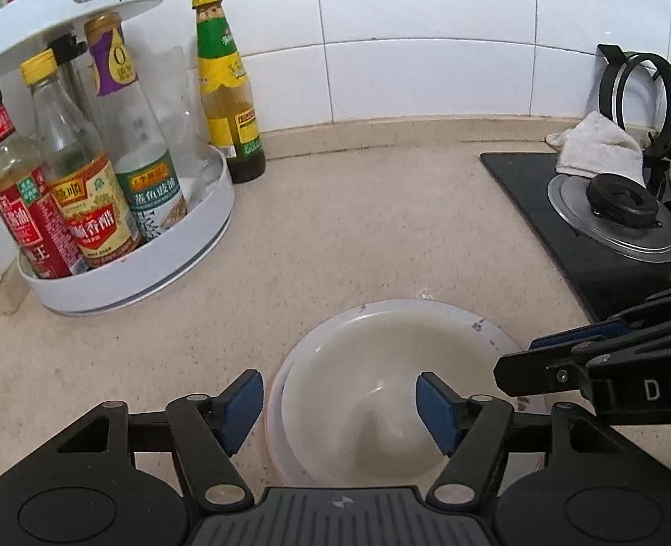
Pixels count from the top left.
If you measured from the camera, would the black cooktop at (602, 274) or the beige tabletop at (395, 228) be closer?
=> The black cooktop
Measure the straight-line distance from the black cooktop at (602, 274) to the beige tabletop at (395, 228). Report lengths in cm.
=> About 22.5 cm
Estimate how far the plain white bowl at (384, 390) lies from the white two-tier turntable rack at (145, 261) in the physical scene. Report lengths in cm.
=> About 25.0 cm
Between the green-labelled bottle at (226, 94) and the white two-tier turntable rack at (145, 261), what's closest to the camera?
=> The white two-tier turntable rack
Say the depth of the plain white bowl at (384, 390). Report lengths in cm.
=> About 25.4 cm
